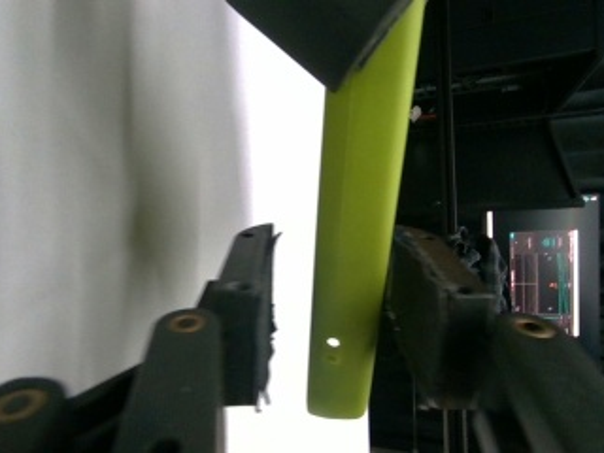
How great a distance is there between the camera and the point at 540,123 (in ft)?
4.857

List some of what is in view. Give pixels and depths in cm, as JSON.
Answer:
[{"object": "green phone case", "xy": [355, 263], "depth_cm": 8.7}]

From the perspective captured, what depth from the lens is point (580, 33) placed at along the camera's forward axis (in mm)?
1148

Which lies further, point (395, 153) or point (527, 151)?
point (527, 151)

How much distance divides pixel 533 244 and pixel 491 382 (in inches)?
65.81

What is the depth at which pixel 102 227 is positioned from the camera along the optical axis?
4.58 inches

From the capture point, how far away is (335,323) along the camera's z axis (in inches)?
3.57

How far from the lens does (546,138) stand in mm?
1457

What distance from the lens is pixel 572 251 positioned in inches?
59.63

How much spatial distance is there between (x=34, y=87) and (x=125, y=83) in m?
0.032

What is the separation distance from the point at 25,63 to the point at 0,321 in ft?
0.201

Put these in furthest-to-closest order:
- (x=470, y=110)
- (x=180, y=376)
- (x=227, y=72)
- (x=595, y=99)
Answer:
1. (x=595, y=99)
2. (x=470, y=110)
3. (x=227, y=72)
4. (x=180, y=376)

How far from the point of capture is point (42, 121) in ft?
0.328

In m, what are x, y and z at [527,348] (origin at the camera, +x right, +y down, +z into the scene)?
(0.034, 0.019, 0.063)

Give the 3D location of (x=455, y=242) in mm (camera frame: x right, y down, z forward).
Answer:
(397, 42, 1068)

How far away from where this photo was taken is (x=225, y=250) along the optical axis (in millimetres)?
179

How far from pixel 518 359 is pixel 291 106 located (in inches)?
8.90

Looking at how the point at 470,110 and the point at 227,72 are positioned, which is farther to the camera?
the point at 470,110
